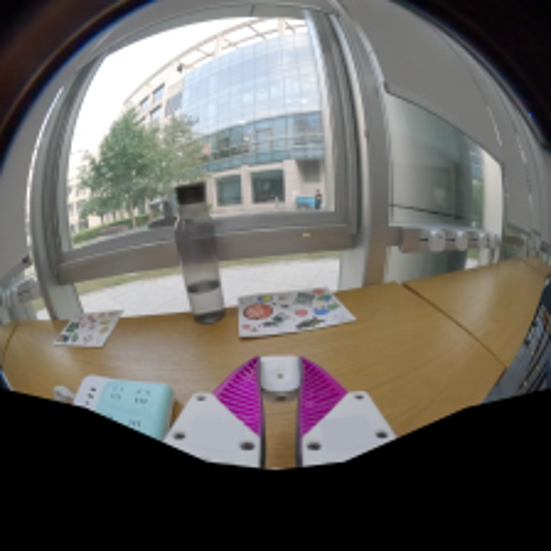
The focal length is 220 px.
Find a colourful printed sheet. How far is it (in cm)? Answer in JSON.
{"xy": [291, 311], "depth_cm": 41.0}
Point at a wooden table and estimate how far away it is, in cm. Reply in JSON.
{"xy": [394, 357], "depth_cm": 26.5}
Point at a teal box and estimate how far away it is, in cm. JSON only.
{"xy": [124, 402], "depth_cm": 16.6}
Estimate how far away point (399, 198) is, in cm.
129.8
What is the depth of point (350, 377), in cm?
24.7
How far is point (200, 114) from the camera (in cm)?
38.0
